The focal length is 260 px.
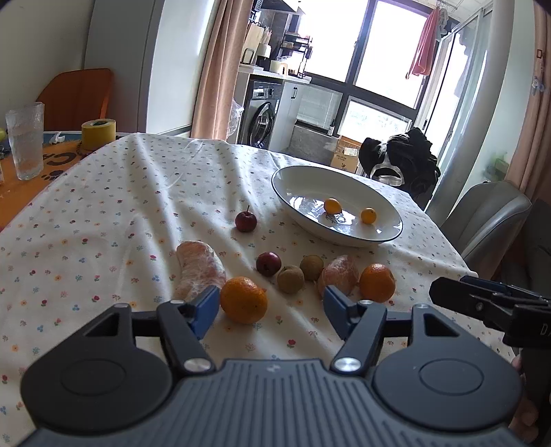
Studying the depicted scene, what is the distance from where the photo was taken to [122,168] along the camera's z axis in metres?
0.365

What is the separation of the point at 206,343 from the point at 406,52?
2.949 m

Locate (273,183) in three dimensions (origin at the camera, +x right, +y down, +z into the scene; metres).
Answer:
(0.002, -0.063, 0.346)

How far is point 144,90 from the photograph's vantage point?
803 millimetres

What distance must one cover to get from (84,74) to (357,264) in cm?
128.0

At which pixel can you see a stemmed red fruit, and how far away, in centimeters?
[245, 221], 30.1 centimeters

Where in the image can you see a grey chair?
(489,217)

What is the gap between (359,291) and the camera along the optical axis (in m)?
0.265

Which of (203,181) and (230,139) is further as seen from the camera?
(230,139)

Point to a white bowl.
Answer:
(293,201)

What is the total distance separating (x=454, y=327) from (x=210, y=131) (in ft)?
4.406

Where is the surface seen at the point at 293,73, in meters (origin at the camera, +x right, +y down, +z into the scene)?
(0.224, -1.620, 2.301)

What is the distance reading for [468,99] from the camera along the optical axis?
1.049 meters

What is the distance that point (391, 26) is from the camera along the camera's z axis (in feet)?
5.968

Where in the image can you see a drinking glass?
[25, 141]

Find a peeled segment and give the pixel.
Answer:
[338,275]

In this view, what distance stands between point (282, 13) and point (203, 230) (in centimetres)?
304.1

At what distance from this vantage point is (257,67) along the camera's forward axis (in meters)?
1.499

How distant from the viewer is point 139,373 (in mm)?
51

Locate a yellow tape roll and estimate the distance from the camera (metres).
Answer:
(98,132), 0.402 metres

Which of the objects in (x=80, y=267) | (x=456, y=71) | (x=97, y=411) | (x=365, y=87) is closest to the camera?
(x=97, y=411)

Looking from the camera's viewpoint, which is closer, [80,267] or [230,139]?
[80,267]

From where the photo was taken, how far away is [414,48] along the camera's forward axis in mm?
1826
